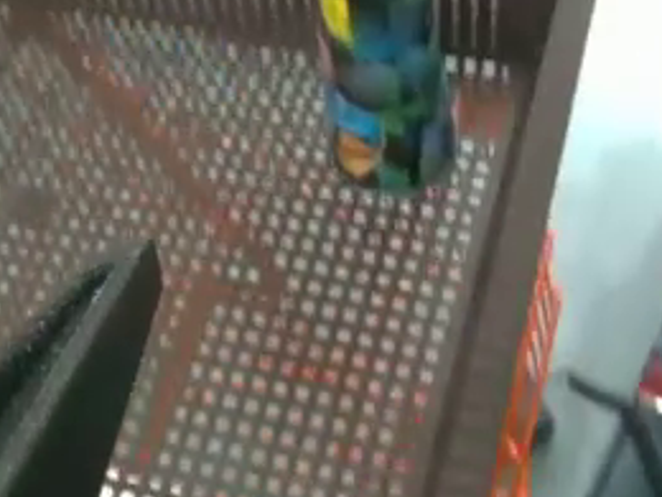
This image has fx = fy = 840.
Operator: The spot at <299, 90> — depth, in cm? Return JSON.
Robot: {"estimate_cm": 49.3}
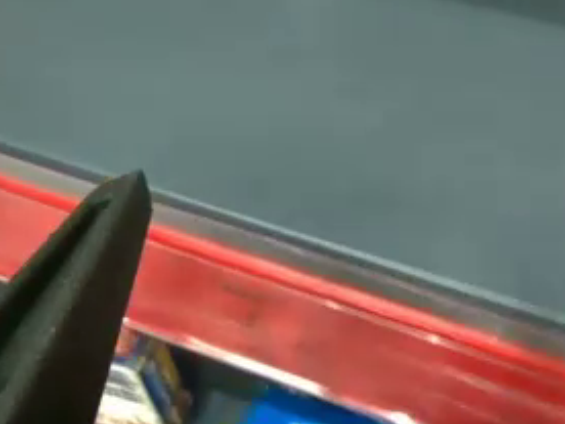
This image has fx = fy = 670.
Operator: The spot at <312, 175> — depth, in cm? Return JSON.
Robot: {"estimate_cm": 20.5}
